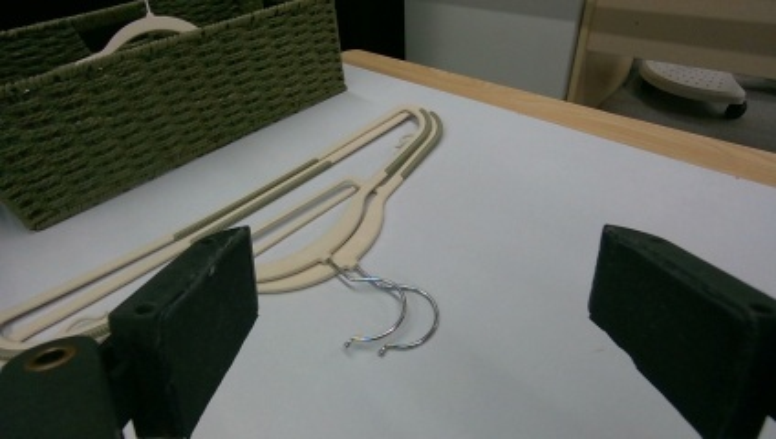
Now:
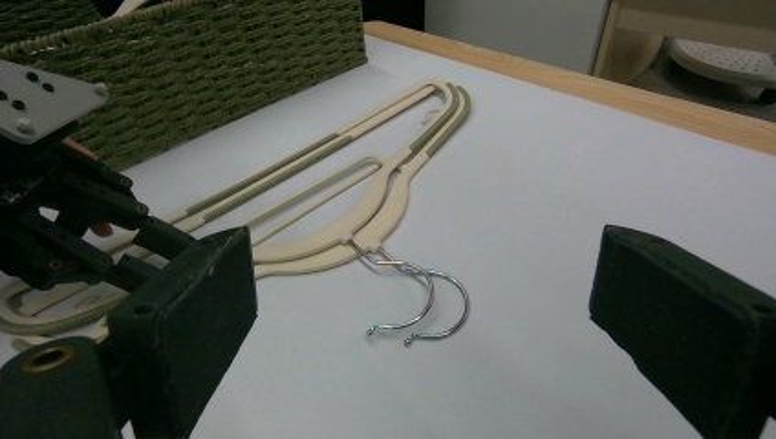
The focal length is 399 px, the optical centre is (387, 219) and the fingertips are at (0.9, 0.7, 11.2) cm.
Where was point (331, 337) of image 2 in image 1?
[310, 351]
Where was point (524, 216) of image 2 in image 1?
[493, 232]
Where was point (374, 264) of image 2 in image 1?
[351, 281]
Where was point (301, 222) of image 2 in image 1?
[282, 243]
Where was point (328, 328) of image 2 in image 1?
[307, 342]
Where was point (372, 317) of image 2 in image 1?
[349, 330]
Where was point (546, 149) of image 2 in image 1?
[513, 169]
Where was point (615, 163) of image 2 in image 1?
[577, 181]
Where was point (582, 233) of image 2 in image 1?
[555, 246]
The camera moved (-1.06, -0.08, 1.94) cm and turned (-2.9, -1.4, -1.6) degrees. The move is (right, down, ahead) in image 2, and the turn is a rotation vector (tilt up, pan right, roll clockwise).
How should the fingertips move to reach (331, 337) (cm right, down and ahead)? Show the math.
Same point in image 1: (310, 351)
Lens distortion: small
With the camera's turn undone = (310, 351) rotated by (2.9, 1.4, 1.6) degrees = (318, 326)
Disparity in x = 318 - 331 = -13 px
Pixels from centre = 318 - 387 = -69 px
Depth = (focal length × move right - pixels from centre × move ahead) / disparity = (399 × (-1.06) - (-69) × 1.94) / (-13) = (-422.94 - (-133.86)) / (-13) = -289.08 / (-13) = 22.2 cm
Right of the camera = (x - centre x) × depth / focal length = (331 - 387) × 22.2 / 399 = -3.1 cm
Down from the camera = (y - centre y) × depth / focal length = (337 - 219) × 22.2 / 399 = 6.6 cm
Offset = (right, down, depth) - fingertips = (-3.1, 6.6, 22.2) - (0.9, 0.7, 11.2) = (-4.0, 5.9, 11.0) cm
If I closed now, would that point be between the fingertips? no
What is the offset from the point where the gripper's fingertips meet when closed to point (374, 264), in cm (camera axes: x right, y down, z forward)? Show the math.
Same point in image 1: (351, 281)
Lens distortion: small
With the camera's turn undone = (351, 281) rotated by (2.9, 1.4, 1.6) degrees = (360, 259)
Disparity in x = 360 - 374 = -14 px
Pixels from centre = 360 - 387 = -27 px
Depth = (focal length × move right - pixels from centre × move ahead) / disparity = (399 × (-1.06) - (-27) × 1.94) / (-14) = (-422.94 - (-52.38)) / (-14) = -370.56 / (-14) = 26.5 cm
Right of the camera = (x - centre x) × depth / focal length = (374 - 387) × 26.5 / 399 = -0.9 cm
Down from the camera = (y - centre y) × depth / focal length = (264 - 219) × 26.5 / 399 = 3.0 cm
Offset = (right, down, depth) - fingertips = (-0.9, 3.0, 26.5) - (0.9, 0.7, 11.2) = (-1.8, 2.3, 15.3) cm
If I closed now, would that point be between the fingertips? no
